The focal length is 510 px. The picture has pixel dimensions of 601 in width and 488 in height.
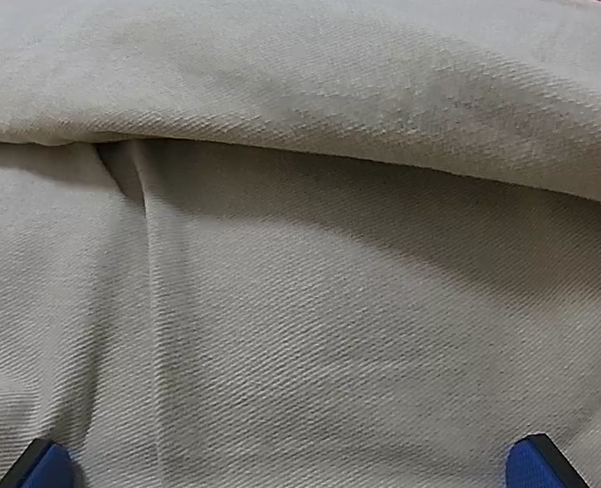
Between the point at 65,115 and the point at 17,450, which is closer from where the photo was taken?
the point at 17,450

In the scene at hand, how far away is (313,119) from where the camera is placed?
115 millimetres

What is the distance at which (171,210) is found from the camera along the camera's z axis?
11.7 cm

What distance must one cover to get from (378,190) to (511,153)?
0.106 feet

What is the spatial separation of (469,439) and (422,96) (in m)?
0.073

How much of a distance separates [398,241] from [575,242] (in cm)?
4.3

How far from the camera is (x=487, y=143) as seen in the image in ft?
0.348

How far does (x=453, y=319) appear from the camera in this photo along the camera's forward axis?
0.333ft

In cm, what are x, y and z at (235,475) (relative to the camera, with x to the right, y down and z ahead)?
(-1.2, 4.4, 8.9)

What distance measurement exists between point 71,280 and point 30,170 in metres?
0.048

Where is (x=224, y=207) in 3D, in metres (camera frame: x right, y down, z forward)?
(-0.018, -0.009, 0.119)

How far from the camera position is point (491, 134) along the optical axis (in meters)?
0.105

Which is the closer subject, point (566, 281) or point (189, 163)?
point (566, 281)

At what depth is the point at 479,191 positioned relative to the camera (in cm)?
11.6

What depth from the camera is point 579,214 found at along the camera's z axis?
0.110 m

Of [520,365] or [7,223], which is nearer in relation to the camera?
[520,365]

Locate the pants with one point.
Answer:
(279, 307)

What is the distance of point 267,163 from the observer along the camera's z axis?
126mm
